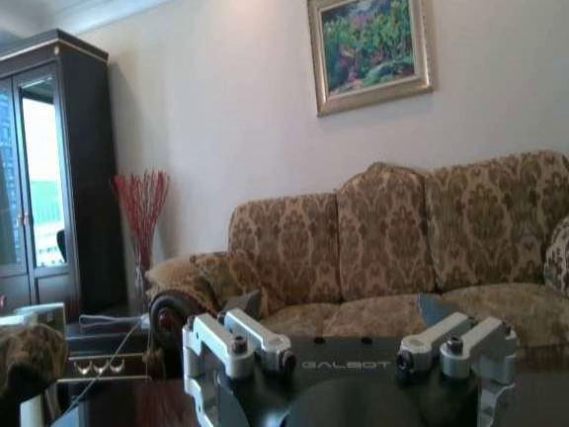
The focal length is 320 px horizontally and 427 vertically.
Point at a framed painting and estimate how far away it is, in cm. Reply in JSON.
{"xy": [367, 24], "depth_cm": 220.6}
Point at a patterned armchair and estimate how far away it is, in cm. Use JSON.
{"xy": [486, 236], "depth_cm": 169.9}
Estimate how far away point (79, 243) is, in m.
2.315
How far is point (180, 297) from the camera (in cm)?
155.6
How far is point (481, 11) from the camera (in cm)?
204.4
